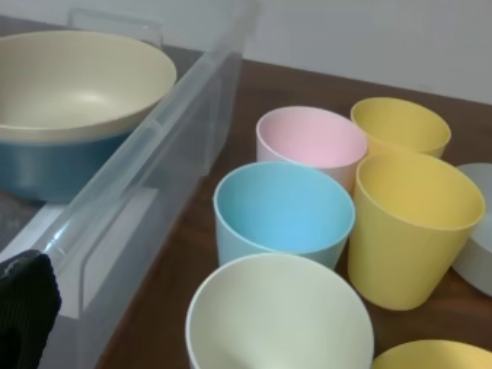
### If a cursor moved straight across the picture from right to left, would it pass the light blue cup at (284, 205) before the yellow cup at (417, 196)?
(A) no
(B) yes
A

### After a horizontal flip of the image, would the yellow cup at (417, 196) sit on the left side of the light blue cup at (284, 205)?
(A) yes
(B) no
A

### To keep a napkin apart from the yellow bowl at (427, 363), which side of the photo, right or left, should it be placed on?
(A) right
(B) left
B

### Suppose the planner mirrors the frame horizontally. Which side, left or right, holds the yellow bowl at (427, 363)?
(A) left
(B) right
A

